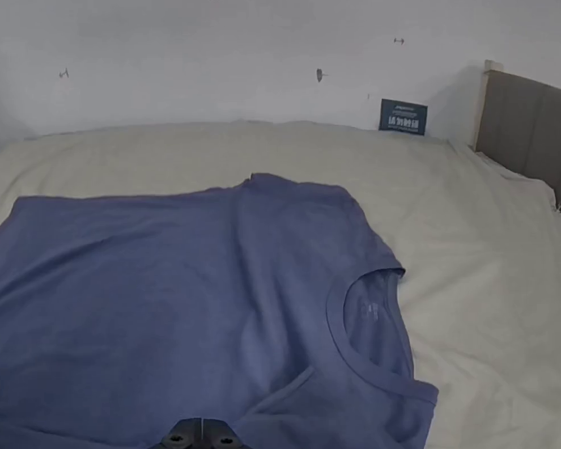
How far does the point at x=162, y=331 lie from the point of view of this shot?
A. 28.8 cm
B. 16.1 cm
C. 51.4 cm
A
How far does the point at x=86, y=210 lie from the point of view of this shot?
A. 48.1 cm
B. 99.9 cm
C. 69.3 cm
A
How far does the point at x=429, y=433 lie from the point of view of this shot?
A. 10.8 cm
B. 21.9 cm
B
How far does the point at x=200, y=29 lie from the point of view of this shot?
A. 59.7 cm
B. 155.7 cm
C. 96.4 cm
D. 251.3 cm
C
How far does the point at x=48, y=117 lie from the point of view of this shot?
A. 50.4 cm
B. 108.2 cm
B
How far does the point at x=324, y=136 lie from the point of view of this shot?
A. 92.0 cm
B. 186.8 cm
C. 45.3 cm
A
At what distance from the camera does the point at x=279, y=201 appear?
A. 32.2 cm
B. 13.4 cm
C. 49.9 cm
D. 20.8 cm
C
How far do you reckon the point at x=279, y=201 is from the point at x=200, y=29?
A. 82.2 cm
B. 152.9 cm
A
